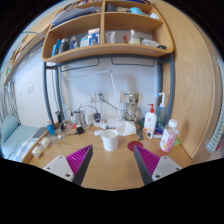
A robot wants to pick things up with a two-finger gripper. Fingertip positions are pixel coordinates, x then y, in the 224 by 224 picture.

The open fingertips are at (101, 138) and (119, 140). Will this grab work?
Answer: Yes

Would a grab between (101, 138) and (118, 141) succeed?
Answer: Yes

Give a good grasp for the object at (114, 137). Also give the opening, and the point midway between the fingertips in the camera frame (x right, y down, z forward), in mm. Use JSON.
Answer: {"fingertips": [[101, 139], [119, 137]], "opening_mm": 90, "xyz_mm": [-10, 132, 418]}

